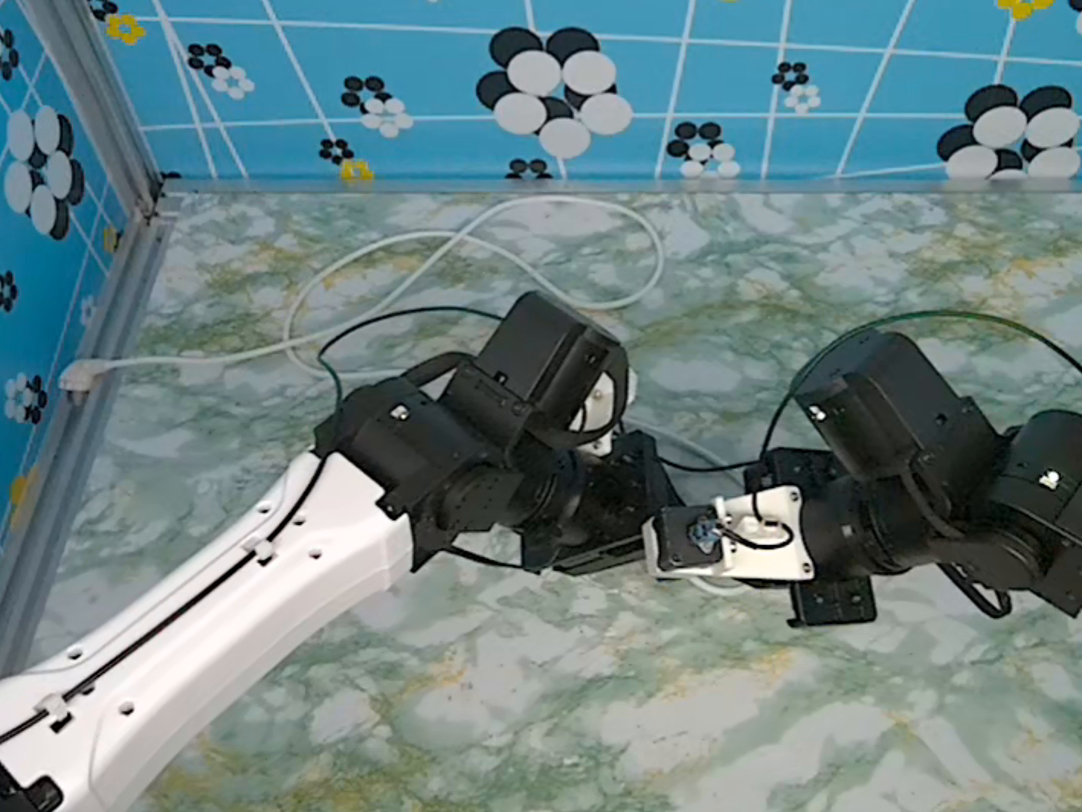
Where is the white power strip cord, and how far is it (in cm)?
(77, 377), 107.9 cm
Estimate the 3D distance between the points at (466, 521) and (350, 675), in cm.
41.9
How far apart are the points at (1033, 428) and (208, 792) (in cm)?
66.0
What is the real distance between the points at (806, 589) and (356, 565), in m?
0.263
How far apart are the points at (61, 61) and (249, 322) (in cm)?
31.0
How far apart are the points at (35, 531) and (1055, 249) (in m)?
1.031
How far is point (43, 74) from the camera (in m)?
1.076
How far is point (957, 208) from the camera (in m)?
1.212
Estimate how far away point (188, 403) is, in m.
1.057
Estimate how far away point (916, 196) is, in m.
1.224
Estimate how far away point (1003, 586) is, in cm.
51.7
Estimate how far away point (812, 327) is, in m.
1.108
